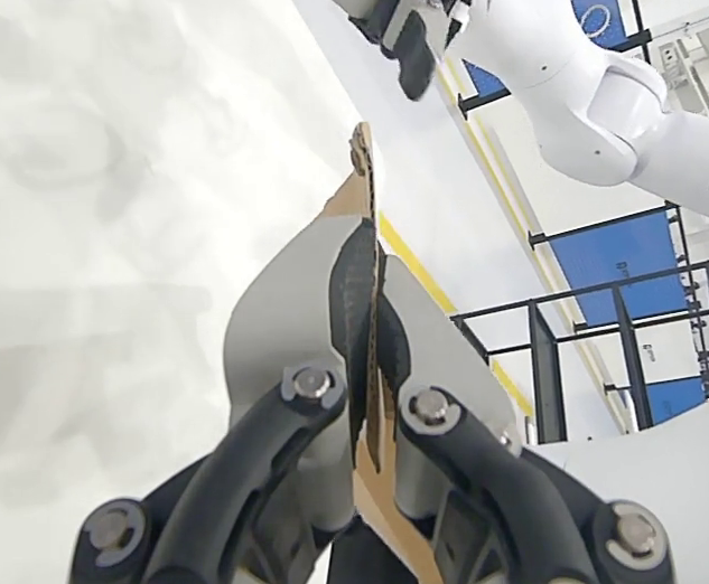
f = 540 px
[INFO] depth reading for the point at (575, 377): 360.0 cm
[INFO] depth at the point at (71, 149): 32.0 cm
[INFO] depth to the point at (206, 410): 37.6 cm
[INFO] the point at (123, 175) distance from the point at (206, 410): 16.7 cm
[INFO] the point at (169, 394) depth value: 35.0 cm
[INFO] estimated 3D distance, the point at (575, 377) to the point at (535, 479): 385.8 cm
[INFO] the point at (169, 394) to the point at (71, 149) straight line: 16.2 cm
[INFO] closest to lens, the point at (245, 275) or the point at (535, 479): The point at (535, 479)
